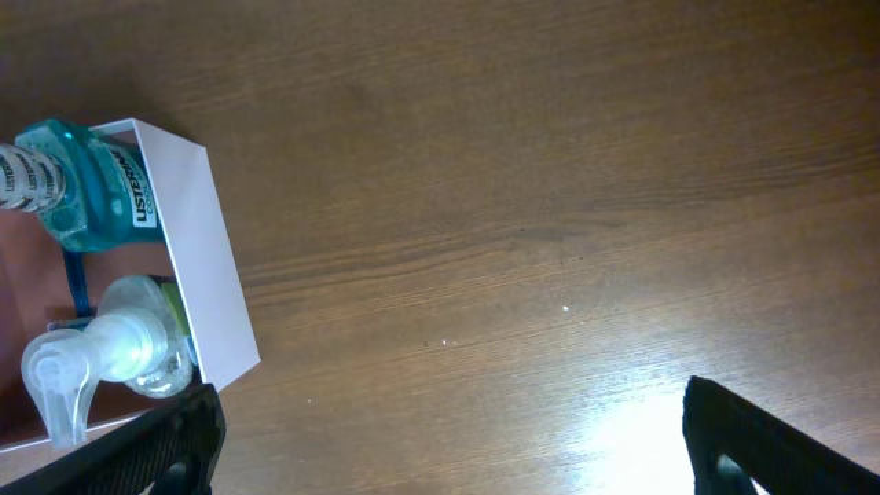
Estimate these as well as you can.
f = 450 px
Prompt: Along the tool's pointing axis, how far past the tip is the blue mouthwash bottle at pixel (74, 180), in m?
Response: 0.164

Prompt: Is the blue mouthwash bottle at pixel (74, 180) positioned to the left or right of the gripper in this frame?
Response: left

